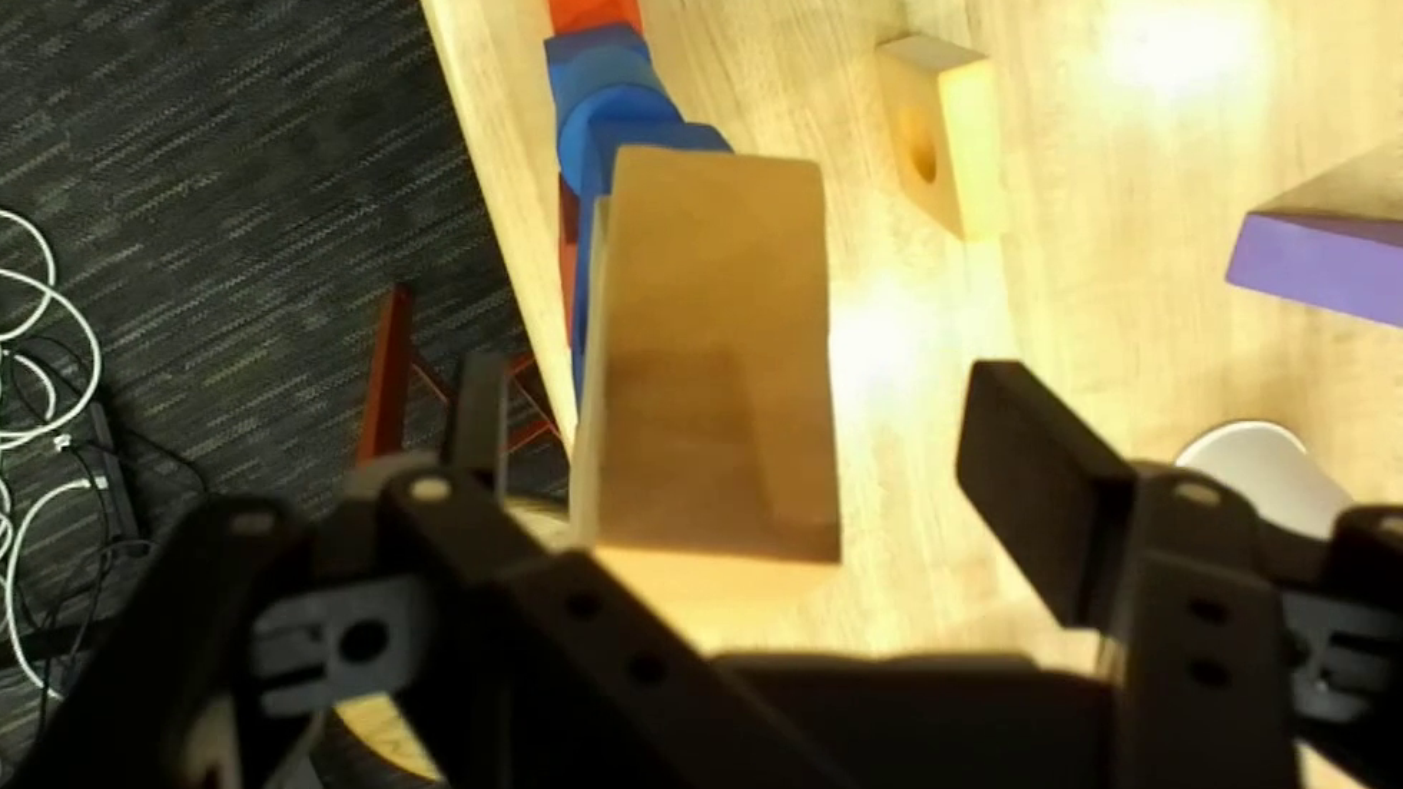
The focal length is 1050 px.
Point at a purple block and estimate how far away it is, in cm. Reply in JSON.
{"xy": [1342, 264], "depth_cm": 49.5}
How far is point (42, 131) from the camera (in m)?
1.433
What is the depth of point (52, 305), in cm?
151.6
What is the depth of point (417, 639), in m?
0.093
